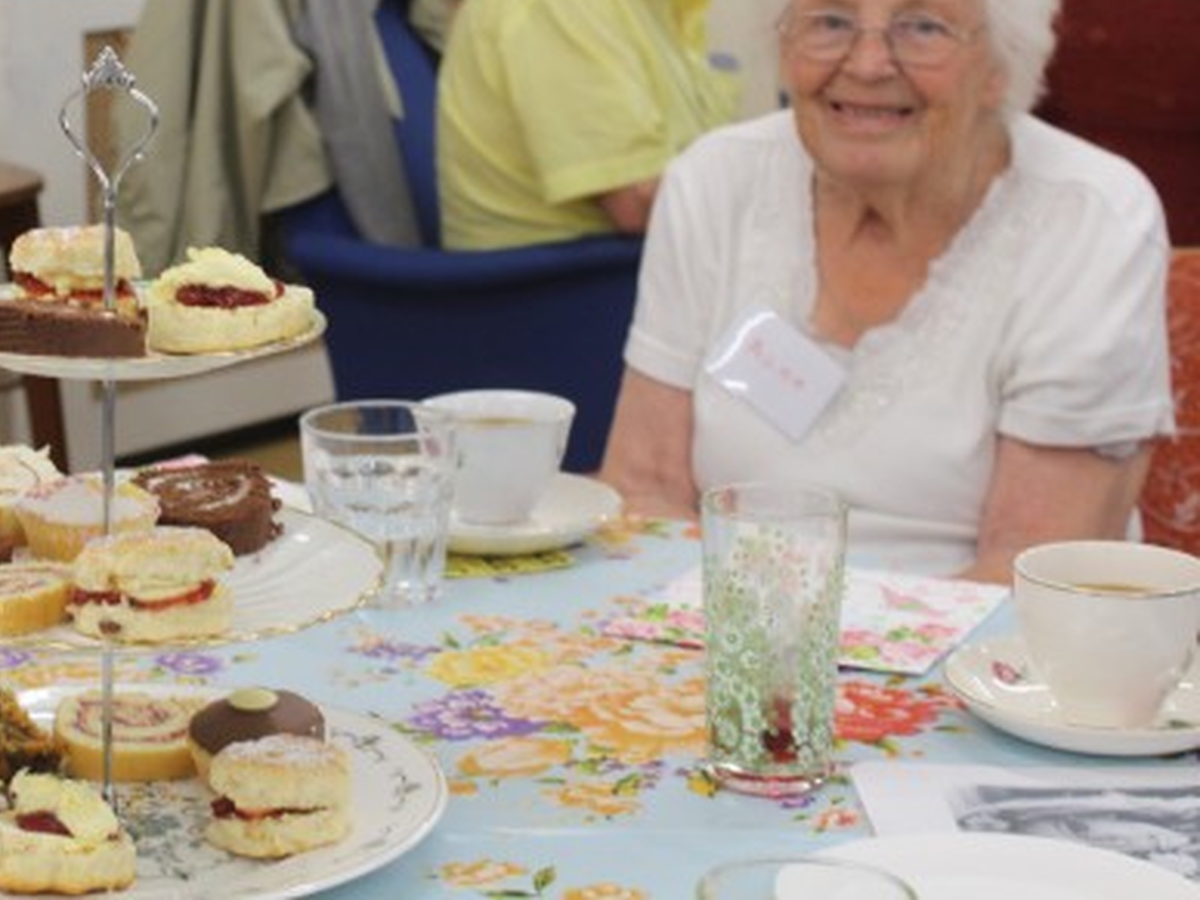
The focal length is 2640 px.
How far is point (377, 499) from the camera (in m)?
1.828
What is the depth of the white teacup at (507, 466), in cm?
193.1
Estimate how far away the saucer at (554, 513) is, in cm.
193.3
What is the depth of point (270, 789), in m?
1.363
